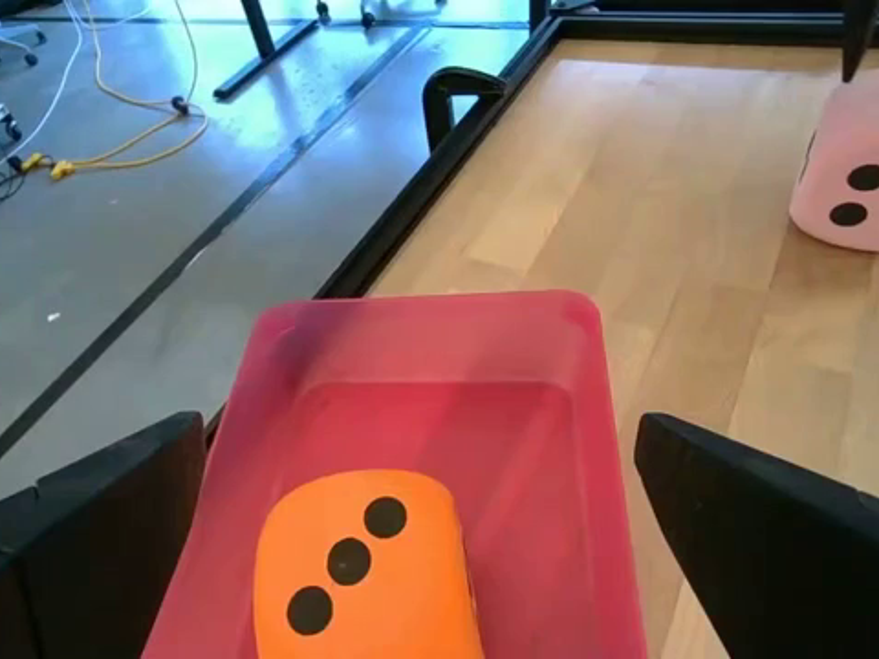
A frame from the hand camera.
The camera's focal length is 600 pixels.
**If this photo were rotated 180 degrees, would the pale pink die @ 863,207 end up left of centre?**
Yes.

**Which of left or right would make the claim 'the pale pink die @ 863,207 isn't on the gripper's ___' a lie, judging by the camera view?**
Right.

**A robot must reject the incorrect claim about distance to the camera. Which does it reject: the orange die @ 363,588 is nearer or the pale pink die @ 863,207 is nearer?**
The pale pink die is nearer.

